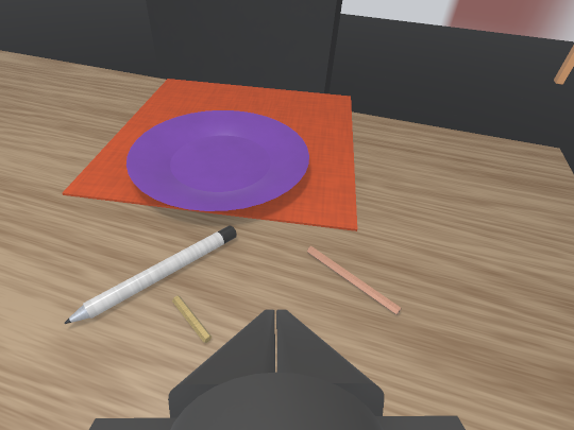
### Please tell me whether the plate seen at x=217, y=160 or the marker seen at x=152, y=275 is farther from the camera.
The more distant is the plate.

### Please tell me whether the spot at pixel x=354, y=304 or the spot at pixel x=46, y=71 is farther from the camera.
The more distant is the spot at pixel x=46, y=71.

### Please tell me whether the spot at pixel x=367, y=290 or the spot at pixel x=561, y=200 is farther from the camera.
The more distant is the spot at pixel x=561, y=200.

### Please tell me whether the spot at pixel x=4, y=113 or the spot at pixel x=29, y=346 is farther from the camera.
The more distant is the spot at pixel x=4, y=113.

